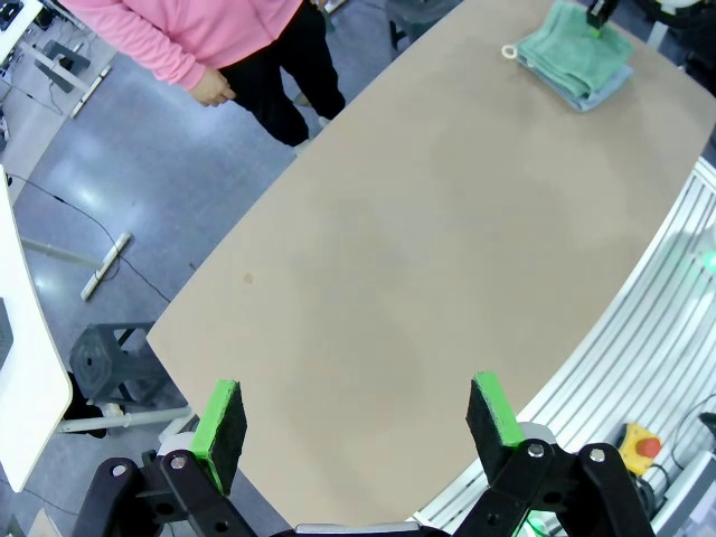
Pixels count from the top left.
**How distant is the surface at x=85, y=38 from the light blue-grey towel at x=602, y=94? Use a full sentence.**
The Euclidean distance from the light blue-grey towel at x=602, y=94 to the surface at x=85, y=38 measures 4.078m.

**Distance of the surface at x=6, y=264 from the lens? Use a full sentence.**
The photo places the surface at x=6, y=264 at a depth of 1.016m.

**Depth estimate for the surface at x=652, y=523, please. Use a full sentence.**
The distance from the camera to the surface at x=652, y=523 is 0.515m.

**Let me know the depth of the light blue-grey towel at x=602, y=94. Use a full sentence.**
Measured from the camera, the light blue-grey towel at x=602, y=94 is 0.603m away.

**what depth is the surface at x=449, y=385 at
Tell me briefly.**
The surface at x=449, y=385 is at a depth of 0.605m.

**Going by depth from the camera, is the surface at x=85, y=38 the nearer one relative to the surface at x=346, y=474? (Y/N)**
N.

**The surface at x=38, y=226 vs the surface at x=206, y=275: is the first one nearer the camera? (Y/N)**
N.

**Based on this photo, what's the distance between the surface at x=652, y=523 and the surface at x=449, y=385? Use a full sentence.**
From the surface at x=652, y=523 to the surface at x=449, y=385 it is 0.526m.

